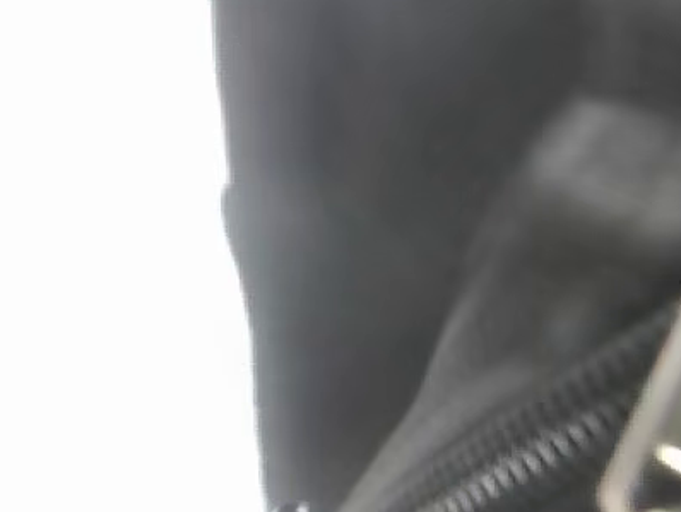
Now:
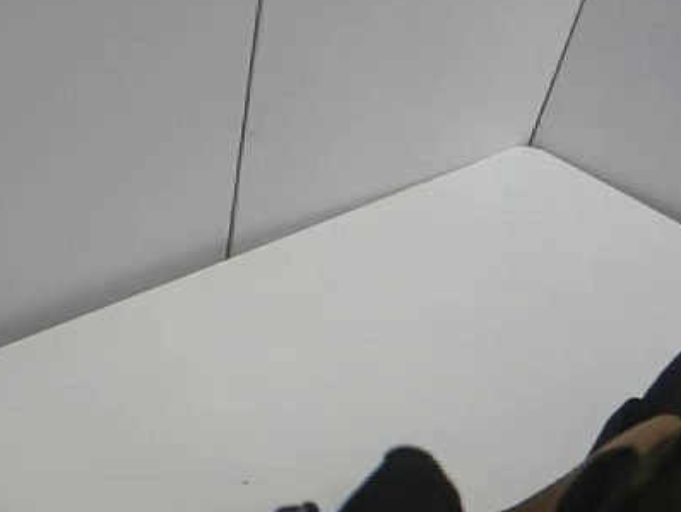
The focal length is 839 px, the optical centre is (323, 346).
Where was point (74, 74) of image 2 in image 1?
out of view
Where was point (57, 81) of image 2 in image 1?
out of view
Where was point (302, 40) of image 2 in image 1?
out of view
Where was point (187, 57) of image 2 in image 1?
out of view
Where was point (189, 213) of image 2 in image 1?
out of view
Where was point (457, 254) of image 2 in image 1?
out of view
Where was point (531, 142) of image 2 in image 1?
out of view
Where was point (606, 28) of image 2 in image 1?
out of view
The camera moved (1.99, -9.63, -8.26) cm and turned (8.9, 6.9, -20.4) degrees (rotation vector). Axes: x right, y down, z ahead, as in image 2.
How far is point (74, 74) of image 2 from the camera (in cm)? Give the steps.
Same point in image 1: out of view, so can't triangulate
Depth by eye ≈ 45.9 cm
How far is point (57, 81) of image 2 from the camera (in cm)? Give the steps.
Same point in image 1: out of view, so can't triangulate
Depth by eye ≈ 45.4 cm
